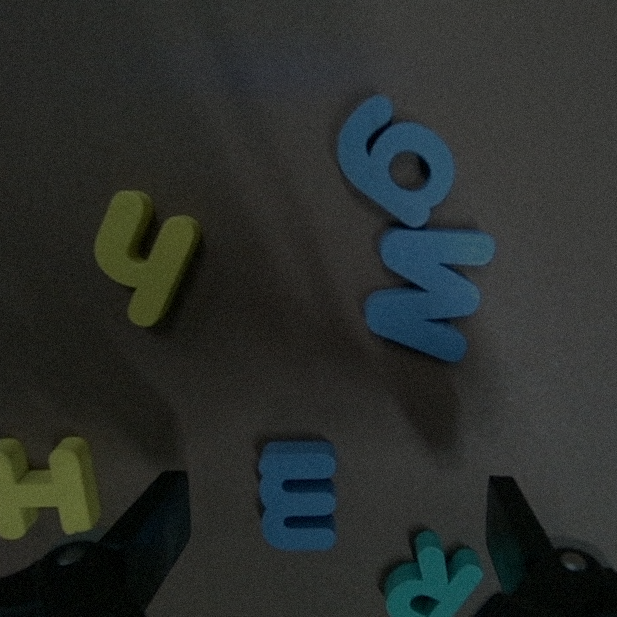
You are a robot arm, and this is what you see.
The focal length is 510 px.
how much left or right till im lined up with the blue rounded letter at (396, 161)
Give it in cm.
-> Right 1.7 cm.
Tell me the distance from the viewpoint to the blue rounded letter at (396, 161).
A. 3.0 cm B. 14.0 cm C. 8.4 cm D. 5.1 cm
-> B
